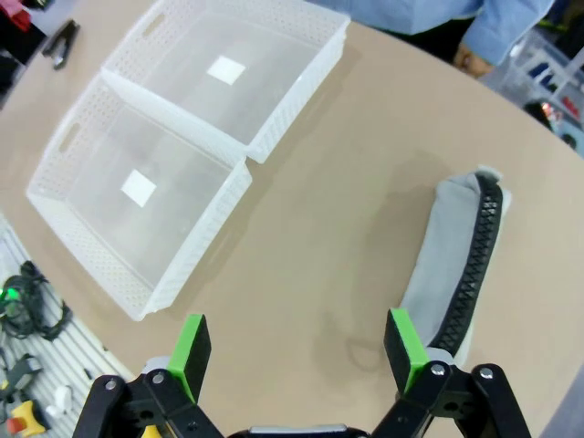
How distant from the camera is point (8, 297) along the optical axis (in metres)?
0.564

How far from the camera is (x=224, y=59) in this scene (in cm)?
44.1

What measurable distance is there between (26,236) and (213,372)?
419mm

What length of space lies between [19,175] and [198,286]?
0.459m

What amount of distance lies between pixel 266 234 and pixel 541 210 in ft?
1.158

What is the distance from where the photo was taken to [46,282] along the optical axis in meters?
0.586

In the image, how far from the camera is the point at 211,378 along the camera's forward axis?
1.208ft

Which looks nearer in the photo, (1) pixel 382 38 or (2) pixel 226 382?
(2) pixel 226 382

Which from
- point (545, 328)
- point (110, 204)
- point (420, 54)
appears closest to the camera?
point (545, 328)

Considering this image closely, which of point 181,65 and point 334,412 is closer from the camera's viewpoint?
point 334,412

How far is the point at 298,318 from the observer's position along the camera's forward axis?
36.6 centimetres

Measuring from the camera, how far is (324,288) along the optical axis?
36.7cm

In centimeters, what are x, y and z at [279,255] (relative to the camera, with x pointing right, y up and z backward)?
(-1.4, -3.6, -38.1)

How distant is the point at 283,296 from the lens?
37.3 centimetres

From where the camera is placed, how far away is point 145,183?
16.71 inches

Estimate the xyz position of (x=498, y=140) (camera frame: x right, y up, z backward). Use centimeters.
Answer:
(26.9, 11.0, -36.4)

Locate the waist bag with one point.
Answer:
(456, 265)

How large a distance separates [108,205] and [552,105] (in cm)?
125.7
